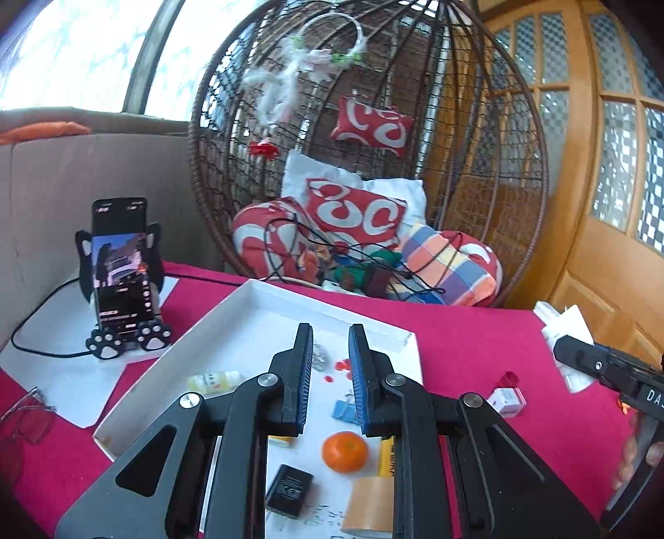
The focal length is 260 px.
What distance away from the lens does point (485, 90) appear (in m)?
0.776

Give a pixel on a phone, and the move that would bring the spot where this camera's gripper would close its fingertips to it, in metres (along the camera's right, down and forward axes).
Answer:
(120, 265), offset (-0.227, -0.041, 0.082)

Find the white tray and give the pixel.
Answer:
(233, 314)

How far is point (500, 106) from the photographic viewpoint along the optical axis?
2.407 feet

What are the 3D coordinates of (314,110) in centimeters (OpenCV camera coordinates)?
(-5.5, -62.0, 84.4)

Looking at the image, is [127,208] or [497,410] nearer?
[127,208]

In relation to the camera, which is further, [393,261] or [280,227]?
[393,261]

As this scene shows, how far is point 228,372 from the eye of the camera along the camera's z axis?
0.751 feet

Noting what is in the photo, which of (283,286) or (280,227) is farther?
(280,227)

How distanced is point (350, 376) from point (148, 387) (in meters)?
0.227

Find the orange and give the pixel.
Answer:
[345, 450]

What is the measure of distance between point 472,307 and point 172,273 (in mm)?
636

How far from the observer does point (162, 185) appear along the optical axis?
0.545 meters

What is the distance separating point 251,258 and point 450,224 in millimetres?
773

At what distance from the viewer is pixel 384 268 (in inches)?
20.00

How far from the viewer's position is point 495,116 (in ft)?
2.206

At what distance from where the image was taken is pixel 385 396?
7.8cm

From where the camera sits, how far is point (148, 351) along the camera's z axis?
0.721 feet

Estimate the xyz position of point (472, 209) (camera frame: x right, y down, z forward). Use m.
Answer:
(0.535, -0.230, 0.821)

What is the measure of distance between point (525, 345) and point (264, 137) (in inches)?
32.76
